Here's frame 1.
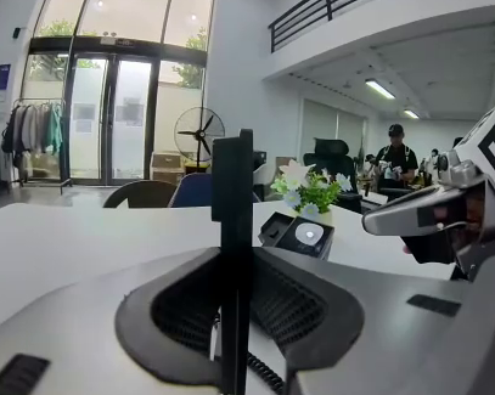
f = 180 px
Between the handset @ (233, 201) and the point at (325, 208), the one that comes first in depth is the handset @ (233, 201).
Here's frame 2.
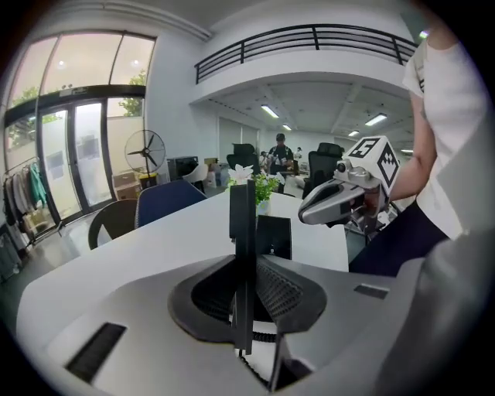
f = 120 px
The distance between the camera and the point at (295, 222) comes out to 40 centimetres.
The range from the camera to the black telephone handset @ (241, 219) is 9 centimetres.
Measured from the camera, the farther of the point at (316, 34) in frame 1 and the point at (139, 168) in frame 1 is the point at (139, 168) in frame 1.
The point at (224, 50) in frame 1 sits 282 centimetres from the camera.
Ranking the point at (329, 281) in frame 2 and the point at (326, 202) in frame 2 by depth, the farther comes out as the point at (326, 202) in frame 2.
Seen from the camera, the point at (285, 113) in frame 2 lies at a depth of 375 centimetres.
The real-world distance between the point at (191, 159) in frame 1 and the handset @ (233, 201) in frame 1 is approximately 292 centimetres.
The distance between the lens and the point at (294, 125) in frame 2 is 493 centimetres.
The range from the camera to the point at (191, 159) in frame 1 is 281 centimetres.
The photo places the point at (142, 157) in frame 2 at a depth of 180 centimetres.
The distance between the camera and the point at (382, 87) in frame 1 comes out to 272 centimetres.
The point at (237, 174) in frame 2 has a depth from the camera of 31 centimetres.
